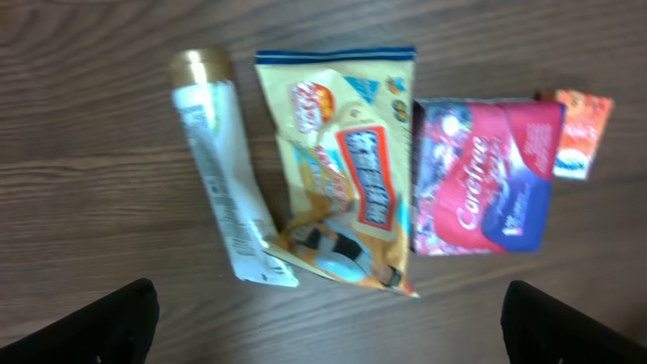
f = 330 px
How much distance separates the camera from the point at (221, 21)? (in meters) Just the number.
0.275
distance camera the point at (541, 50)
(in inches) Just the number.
11.8
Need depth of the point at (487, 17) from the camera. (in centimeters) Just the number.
28.9
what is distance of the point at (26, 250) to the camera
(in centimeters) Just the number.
31.3
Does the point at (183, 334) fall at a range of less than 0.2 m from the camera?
Nope
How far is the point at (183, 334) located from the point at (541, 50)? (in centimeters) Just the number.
45.4
